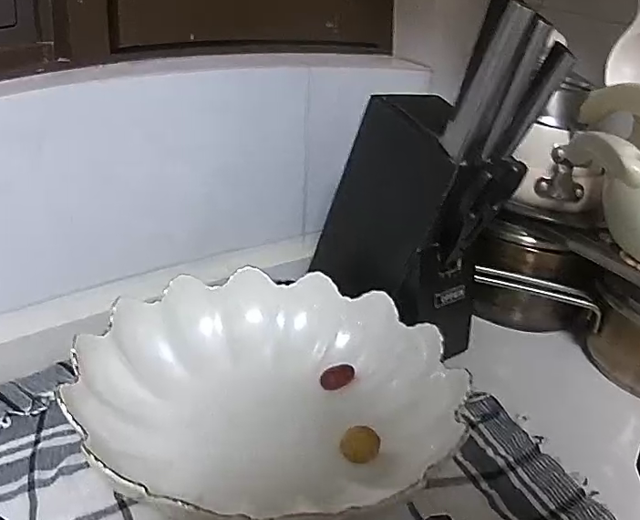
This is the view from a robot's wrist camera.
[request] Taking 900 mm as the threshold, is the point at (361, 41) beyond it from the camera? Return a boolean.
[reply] False
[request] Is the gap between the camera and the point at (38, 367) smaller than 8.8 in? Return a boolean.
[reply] False
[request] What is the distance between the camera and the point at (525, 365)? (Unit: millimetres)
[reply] ~531 mm.
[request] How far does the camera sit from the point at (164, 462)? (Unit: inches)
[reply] ~14.0 in.
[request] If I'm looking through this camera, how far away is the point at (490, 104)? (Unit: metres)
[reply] ~0.383 m.
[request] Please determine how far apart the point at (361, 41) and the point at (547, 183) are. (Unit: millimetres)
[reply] ~278 mm.
